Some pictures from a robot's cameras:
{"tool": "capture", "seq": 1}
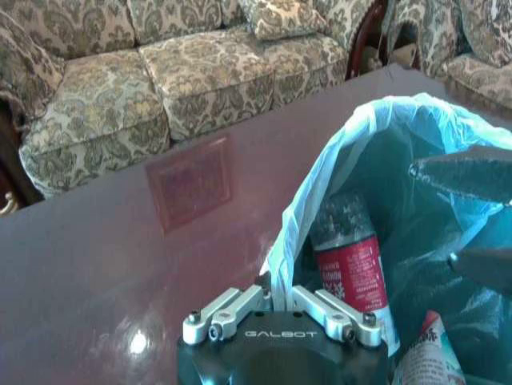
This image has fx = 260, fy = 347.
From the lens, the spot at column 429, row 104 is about 22.8 cm away.
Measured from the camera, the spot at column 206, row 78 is 117.7 cm away.
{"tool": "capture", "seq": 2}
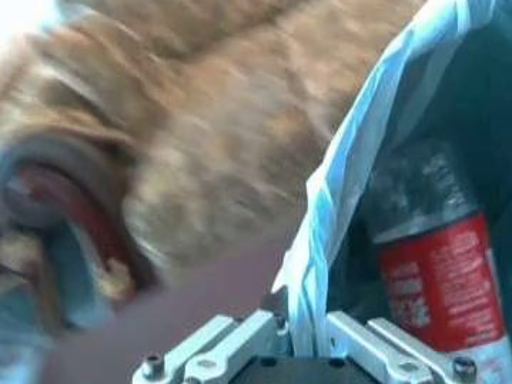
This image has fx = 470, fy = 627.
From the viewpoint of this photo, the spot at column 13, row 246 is 129.7 cm away.
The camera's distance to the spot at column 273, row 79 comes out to 133.7 cm.
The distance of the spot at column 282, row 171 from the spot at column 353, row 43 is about 33.8 cm.
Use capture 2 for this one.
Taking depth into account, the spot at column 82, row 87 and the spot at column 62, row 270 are 43.6 cm apart.
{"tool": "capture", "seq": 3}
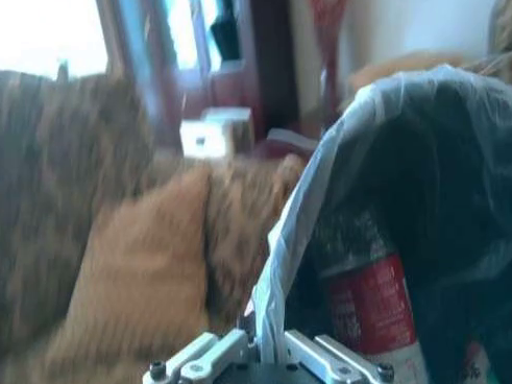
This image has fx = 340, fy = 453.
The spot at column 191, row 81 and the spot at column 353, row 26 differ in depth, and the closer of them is the spot at column 353, row 26.
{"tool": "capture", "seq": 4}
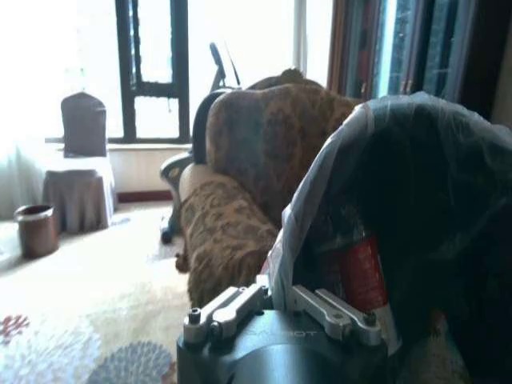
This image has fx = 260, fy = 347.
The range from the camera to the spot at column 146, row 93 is 242.4 cm.
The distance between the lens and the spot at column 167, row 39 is 238.1 cm.
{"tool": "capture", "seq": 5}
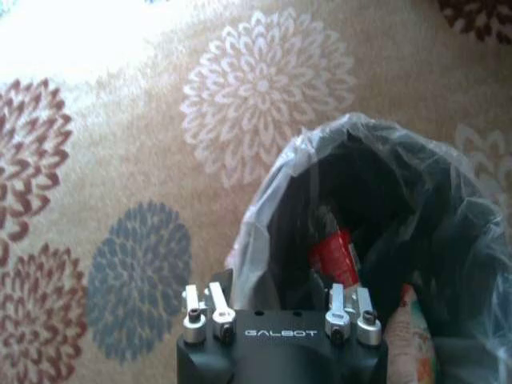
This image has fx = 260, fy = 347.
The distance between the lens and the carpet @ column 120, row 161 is 70.4 cm.
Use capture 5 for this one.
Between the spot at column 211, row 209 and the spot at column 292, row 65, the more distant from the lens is the spot at column 292, row 65.
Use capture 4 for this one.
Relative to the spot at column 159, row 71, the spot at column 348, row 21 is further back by 73.0 cm.
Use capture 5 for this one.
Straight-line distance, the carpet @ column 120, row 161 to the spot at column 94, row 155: 8.4 cm.
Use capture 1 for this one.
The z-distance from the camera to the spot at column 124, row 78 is 118.5 cm.
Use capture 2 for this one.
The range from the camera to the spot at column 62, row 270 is 140.8 cm.
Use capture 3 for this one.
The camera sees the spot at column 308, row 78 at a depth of 229.8 cm.
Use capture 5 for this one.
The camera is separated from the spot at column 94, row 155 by 72.2 cm.
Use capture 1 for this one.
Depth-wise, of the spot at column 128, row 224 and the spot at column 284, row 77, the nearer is the spot at column 128, row 224.
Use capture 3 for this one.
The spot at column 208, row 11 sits 217.1 cm from the camera.
